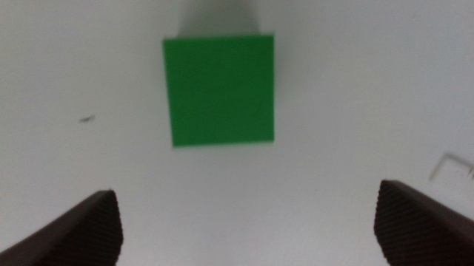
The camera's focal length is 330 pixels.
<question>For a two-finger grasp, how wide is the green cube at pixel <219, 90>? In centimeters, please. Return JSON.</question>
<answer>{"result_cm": 5.0}</answer>
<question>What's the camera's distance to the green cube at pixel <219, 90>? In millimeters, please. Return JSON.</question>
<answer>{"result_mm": 155}</answer>
